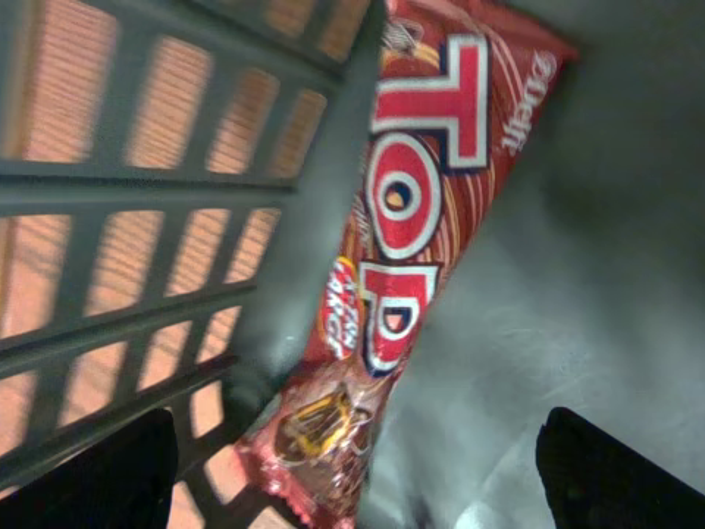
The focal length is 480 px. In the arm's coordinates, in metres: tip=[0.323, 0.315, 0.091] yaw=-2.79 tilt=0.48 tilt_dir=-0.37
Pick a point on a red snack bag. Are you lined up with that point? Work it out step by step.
Red snack bag: pixel (473, 60)
Where the gripper would land: (415, 356)
Error right in the image ≈ 0.014 m
Error up in the image ≈ 0.082 m
Image right, in the arm's axes = (cos(yaw), sin(yaw)) = (cos(-2.79), sin(-2.79)) = (-0.939, -0.344)
Image up, in the arm's axes = (-sin(yaw), cos(yaw)) = (0.344, -0.939)
Move = error right × image right + error up × image up = 0.014 × (-0.939, -0.344) + 0.082 × (0.344, -0.939) = (0.015, -0.082) m
New position = tip + move = (0.323, 0.315) + (0.015, -0.082) = (0.338, 0.233) m
Distance to move = √(0.015² + (-0.082)²) = 0.083 m
Lined up (within 0.02 m)? 0.083 ≥ 0.02, so no
